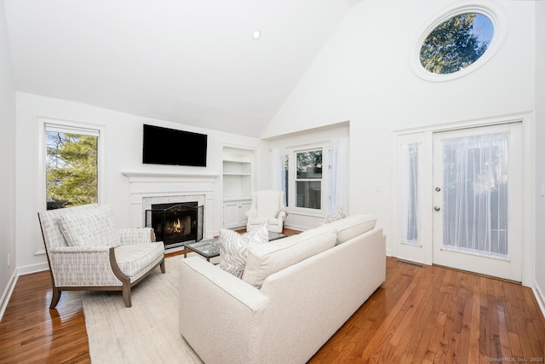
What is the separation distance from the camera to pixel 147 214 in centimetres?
396

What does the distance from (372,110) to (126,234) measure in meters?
4.13

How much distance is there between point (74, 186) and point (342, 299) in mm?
4020

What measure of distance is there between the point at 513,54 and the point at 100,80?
208 inches

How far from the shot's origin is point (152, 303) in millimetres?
2209

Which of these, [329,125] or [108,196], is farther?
[329,125]

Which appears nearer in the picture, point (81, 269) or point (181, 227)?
point (81, 269)

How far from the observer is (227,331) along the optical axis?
47.7 inches

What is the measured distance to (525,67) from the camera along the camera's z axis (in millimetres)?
2580

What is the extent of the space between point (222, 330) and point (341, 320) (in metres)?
1.03

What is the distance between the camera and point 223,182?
228 inches

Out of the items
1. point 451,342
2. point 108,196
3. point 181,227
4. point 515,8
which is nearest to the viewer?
point 451,342

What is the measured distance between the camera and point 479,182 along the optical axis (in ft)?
9.53

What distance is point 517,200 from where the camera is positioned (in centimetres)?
268

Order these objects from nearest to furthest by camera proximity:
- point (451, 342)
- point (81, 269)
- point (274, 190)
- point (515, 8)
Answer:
point (451, 342), point (81, 269), point (515, 8), point (274, 190)

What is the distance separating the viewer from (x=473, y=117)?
2.89 meters

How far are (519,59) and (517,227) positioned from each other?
1981 millimetres

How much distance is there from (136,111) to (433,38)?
15.7 feet

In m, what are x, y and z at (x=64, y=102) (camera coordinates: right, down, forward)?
(-2.99, -1.14, 3.21)

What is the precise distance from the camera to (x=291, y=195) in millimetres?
5668

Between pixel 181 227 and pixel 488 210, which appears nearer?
pixel 488 210

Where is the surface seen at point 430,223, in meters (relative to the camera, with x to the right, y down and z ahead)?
(2.30, 0.61, 3.26)

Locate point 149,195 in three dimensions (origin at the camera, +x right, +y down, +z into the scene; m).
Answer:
(-2.20, 0.24, 4.00)
